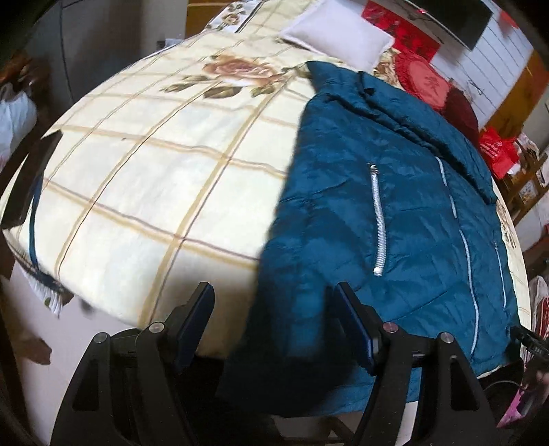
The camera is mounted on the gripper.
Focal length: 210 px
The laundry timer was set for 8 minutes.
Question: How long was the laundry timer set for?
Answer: 8 minutes.

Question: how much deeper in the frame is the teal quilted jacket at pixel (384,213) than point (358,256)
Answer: approximately 3.6 centimetres

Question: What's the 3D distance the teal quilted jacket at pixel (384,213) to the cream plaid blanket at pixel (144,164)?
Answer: approximately 24.3 centimetres

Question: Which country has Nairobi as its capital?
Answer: Nairobi is the capital of Kenya.

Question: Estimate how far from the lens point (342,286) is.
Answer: approximately 10.5 centimetres

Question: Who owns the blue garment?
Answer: I can't tell from the photo.

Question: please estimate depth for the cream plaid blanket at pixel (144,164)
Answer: approximately 17.6 centimetres

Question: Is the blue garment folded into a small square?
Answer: No, it is spread out flat.

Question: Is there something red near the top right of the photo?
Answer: Yes, there are red items near the top right.

